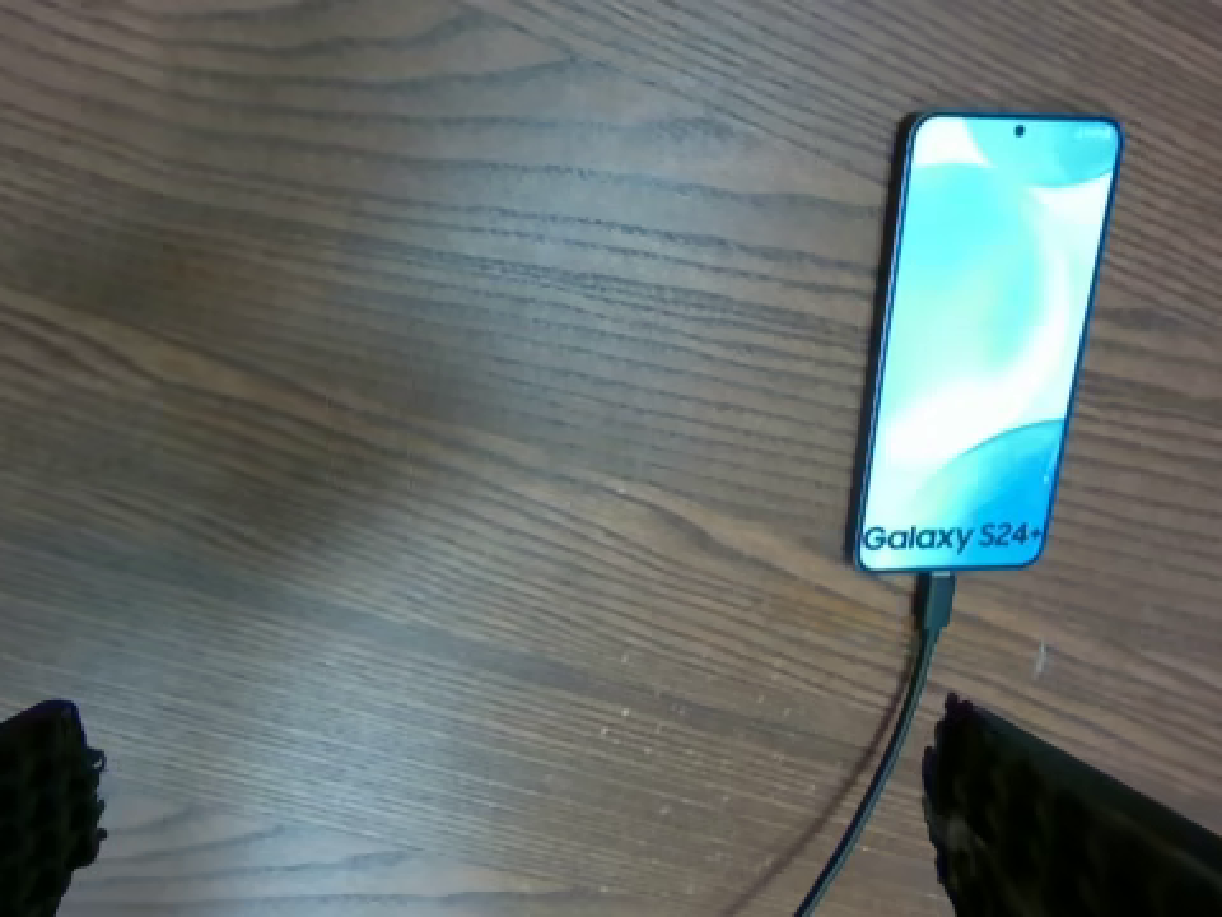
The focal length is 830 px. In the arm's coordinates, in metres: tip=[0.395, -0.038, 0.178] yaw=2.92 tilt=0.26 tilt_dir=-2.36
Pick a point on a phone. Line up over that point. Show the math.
Phone: pixel (1006, 189)
Where the gripper would land: (408, 430)
Offset right in the image ≈ 0.197 m
Offset up in the image ≈ 0.080 m
Image right, in the arm's axes = (cos(yaw), sin(yaw)) = (cos(2.92), sin(2.92)) = (-0.976, 0.220)
Image up, in the arm's axes = (-sin(yaw), cos(yaw)) = (-0.220, -0.976)
Move = offset right * image right + offset up * image up = 0.197 * (-0.976, 0.220) + 0.080 * (-0.220, -0.976) = (-0.210, -0.035) m
Goal = tip + move = (0.395, -0.038) + (-0.210, -0.035) = (0.185, -0.073) m
Distance to move = sqrt((-0.210)^2 + (-0.035)^2) = 0.213 m
Lined up already (within 0.02 m)? 0.213 >= 0.02, so no
